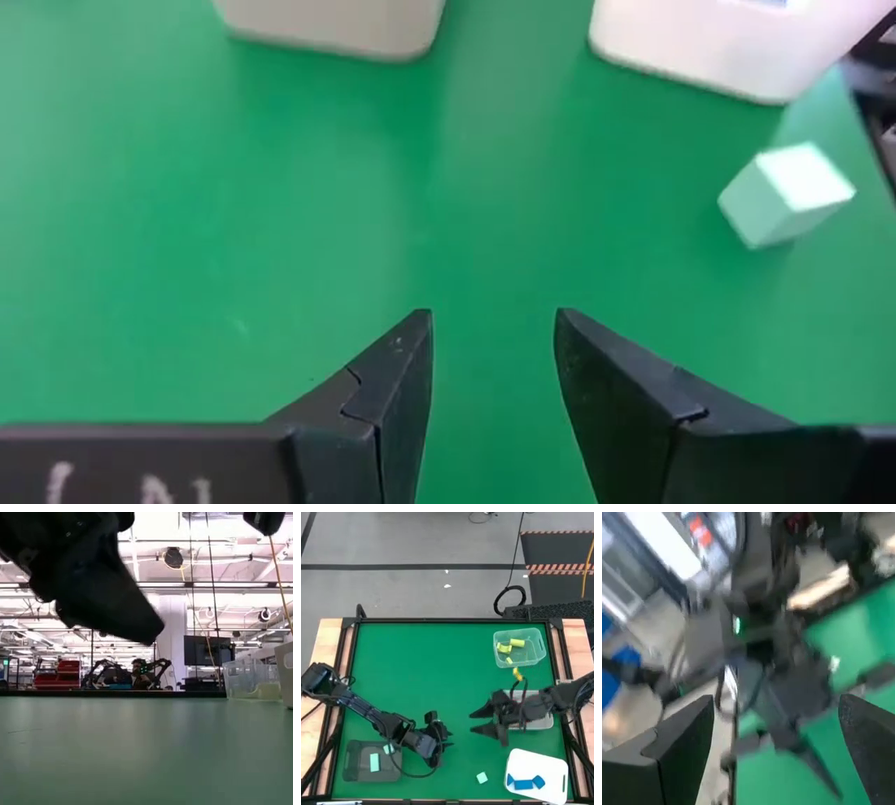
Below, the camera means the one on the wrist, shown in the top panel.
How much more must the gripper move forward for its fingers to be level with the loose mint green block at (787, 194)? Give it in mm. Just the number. 81
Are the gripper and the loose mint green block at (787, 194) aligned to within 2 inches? No.
